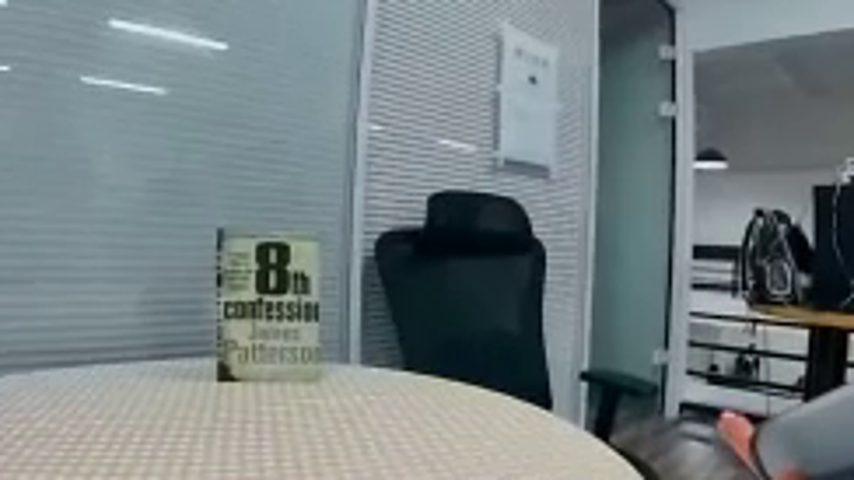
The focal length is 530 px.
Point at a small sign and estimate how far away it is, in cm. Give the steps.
Position in the image: (267, 310)
Opposite edges: (218, 304), (320, 304)
Size in the image = 320 − 218 = 102 px
Physical size ≈ 16.7 cm
Depth = focal length × physical size ÷ size in the image = 530 × 16.7 ÷ 102 = 86.8 cm
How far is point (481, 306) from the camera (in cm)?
140.1
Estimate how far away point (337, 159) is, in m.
1.270
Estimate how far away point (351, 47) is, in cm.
128.7
